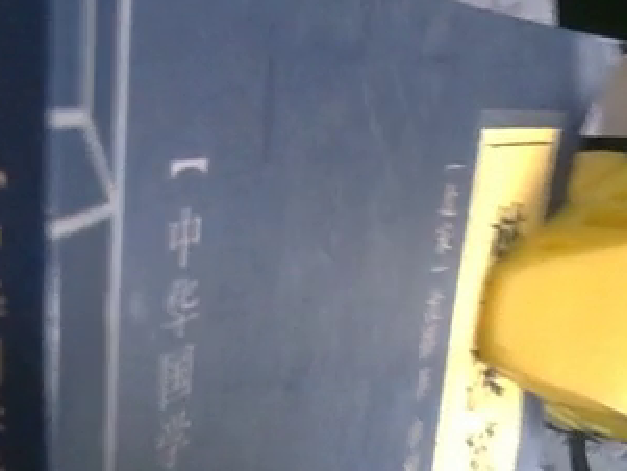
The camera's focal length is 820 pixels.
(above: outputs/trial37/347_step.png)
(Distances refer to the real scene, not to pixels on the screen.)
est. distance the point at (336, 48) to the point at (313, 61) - 0.004 m.
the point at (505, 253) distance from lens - 0.133 m.
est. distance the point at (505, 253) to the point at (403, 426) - 0.037 m.
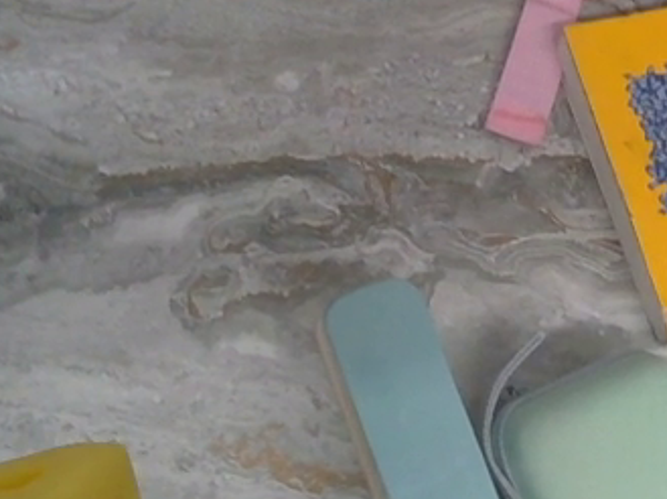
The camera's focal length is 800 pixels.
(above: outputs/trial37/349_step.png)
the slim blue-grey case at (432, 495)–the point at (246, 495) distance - 0.084 m.
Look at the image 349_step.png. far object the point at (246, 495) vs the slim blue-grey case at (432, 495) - The point at (246, 495).
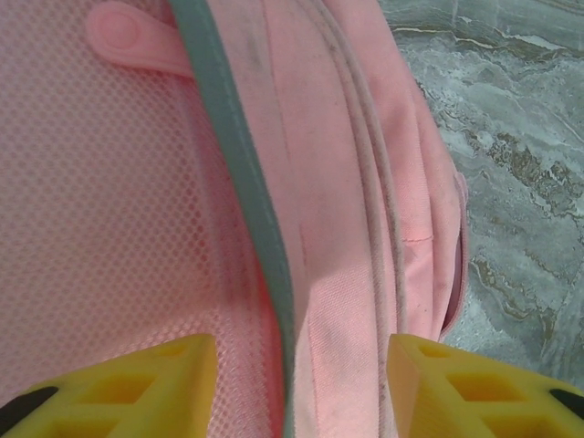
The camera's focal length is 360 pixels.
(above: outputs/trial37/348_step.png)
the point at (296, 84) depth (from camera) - 0.100 m.
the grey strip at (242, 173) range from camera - 0.081 m.
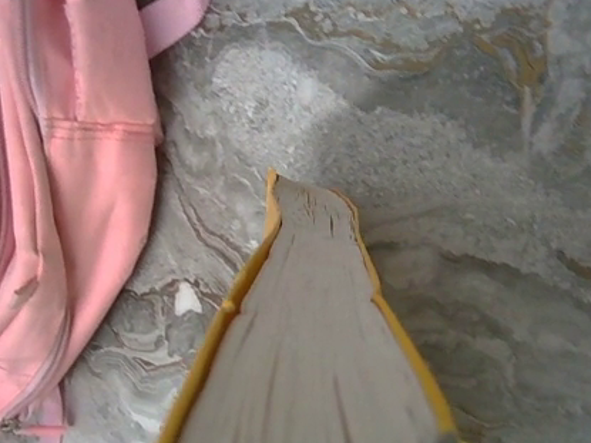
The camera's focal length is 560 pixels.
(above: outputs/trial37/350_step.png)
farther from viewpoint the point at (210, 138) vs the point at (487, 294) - The point at (210, 138).
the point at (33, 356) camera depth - 0.301 m.
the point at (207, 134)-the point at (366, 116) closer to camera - The point at (366, 116).
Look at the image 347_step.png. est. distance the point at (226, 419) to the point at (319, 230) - 0.021 m.
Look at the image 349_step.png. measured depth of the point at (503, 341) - 0.319 m.
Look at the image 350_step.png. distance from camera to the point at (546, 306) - 0.180 m.
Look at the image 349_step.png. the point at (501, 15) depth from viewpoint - 0.360 m.
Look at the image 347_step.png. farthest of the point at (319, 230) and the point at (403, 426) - The point at (403, 426).
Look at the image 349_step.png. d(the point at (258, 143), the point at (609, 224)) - 0.154 m.
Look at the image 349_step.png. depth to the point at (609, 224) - 0.330 m.
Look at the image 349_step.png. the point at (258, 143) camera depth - 0.346 m.
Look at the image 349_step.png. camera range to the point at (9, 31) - 0.364 m.
